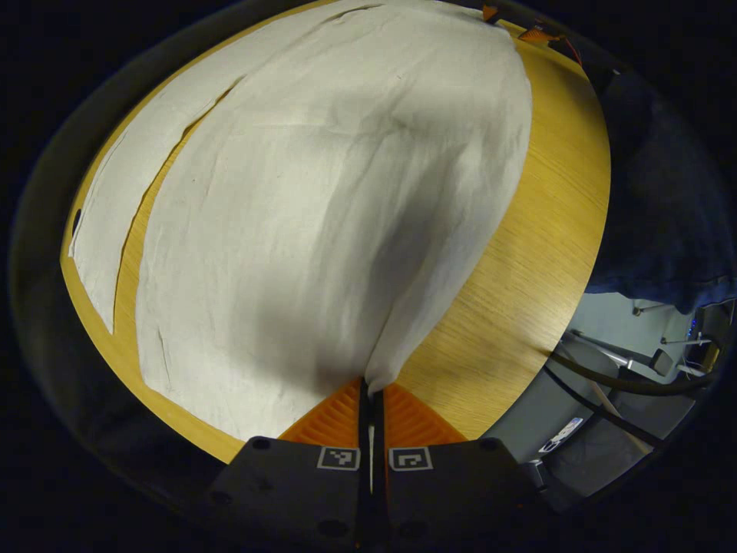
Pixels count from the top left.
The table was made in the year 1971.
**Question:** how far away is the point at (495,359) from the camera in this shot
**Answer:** 5.1 inches

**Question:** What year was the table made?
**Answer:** 1971

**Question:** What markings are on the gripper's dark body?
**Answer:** It has two square black-and-white markers on it.

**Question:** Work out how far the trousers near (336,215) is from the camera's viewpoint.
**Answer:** 5.2 inches

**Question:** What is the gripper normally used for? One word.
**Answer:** Grasping

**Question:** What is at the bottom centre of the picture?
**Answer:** It is a black gripper with orange ribbed fingers.

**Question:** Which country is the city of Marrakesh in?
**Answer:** Morocco

